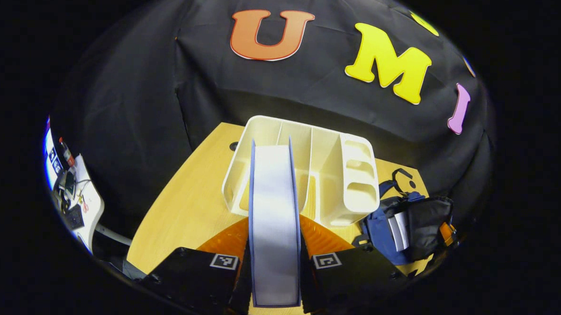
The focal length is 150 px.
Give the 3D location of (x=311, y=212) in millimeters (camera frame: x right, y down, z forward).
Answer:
(82, 167, 369)

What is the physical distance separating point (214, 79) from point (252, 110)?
0.227 metres

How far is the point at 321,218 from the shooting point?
351mm

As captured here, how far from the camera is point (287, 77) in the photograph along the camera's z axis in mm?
461

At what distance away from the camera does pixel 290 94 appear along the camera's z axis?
0.504 m

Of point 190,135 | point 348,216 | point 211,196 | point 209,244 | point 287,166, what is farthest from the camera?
point 190,135

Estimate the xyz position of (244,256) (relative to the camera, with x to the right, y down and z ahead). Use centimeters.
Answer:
(-2.3, 7.3, 7.5)

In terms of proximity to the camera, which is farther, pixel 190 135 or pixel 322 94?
pixel 190 135

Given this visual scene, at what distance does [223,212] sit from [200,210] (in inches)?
2.48

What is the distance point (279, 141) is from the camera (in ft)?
1.362

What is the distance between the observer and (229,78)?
1.586 feet

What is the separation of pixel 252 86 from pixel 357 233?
654 mm

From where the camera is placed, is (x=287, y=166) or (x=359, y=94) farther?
(x=359, y=94)

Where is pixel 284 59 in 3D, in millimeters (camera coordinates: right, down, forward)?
(17, -386, 415)

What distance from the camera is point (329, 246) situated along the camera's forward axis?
0.272ft

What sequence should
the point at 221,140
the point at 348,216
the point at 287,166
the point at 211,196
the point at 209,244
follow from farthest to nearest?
the point at 221,140, the point at 211,196, the point at 348,216, the point at 287,166, the point at 209,244

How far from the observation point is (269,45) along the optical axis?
1.251 feet

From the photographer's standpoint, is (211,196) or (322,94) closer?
(211,196)

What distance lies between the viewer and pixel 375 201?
0.271 metres

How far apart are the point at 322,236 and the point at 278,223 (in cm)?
3.7

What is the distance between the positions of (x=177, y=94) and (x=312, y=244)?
2.615ft

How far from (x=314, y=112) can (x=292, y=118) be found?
93 millimetres

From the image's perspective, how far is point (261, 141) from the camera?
421 millimetres
